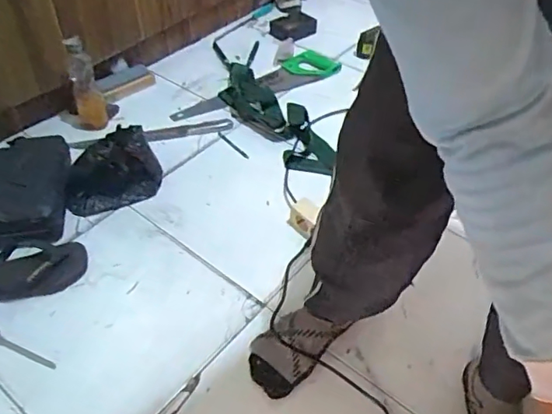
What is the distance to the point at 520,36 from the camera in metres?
0.321

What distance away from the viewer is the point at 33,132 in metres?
1.186

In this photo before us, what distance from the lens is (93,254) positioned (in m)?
0.995

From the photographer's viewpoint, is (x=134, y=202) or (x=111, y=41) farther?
(x=111, y=41)

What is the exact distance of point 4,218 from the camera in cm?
99.9

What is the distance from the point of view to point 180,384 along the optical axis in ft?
2.746

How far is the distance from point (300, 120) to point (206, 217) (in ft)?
1.091

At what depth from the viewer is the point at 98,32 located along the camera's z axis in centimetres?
122.9

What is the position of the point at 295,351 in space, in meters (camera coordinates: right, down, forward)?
(0.033, 0.238, 0.853)

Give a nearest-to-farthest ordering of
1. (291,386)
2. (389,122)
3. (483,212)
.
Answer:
1. (483,212)
2. (389,122)
3. (291,386)

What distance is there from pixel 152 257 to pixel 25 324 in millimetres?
250

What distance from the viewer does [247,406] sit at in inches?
32.58

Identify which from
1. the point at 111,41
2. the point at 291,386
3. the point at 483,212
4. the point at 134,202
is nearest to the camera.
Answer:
the point at 483,212

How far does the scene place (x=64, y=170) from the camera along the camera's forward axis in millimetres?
1160

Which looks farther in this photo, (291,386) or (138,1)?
(138,1)

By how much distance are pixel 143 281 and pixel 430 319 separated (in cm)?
53.7

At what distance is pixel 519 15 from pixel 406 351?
69.2 cm

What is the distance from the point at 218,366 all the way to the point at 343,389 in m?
0.210

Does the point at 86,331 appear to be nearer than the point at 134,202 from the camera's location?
Yes

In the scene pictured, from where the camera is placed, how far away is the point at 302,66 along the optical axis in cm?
148.4

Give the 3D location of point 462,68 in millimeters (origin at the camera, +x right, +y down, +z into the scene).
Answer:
(123, -91, 341)

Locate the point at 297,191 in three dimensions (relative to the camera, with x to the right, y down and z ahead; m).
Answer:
(0.048, -0.036, 1.163)

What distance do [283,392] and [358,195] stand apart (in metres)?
0.370
